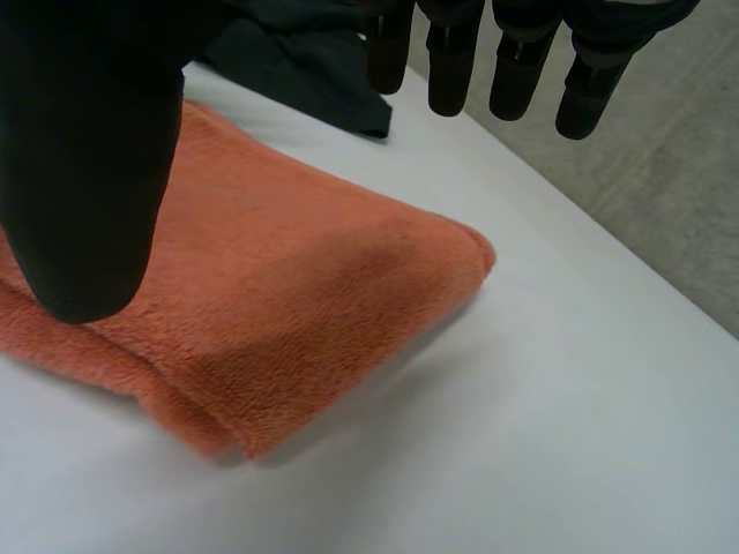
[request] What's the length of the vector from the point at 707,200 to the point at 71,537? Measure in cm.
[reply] It comes to 63.9 cm.
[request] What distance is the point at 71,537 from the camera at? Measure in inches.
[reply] Close to 5.7 in.
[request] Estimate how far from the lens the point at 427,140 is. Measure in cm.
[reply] Looks like 55.4 cm.
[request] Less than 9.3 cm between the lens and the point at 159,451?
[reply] No
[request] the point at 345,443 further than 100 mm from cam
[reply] Yes
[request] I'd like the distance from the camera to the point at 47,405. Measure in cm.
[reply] It's roughly 17.0 cm from the lens.
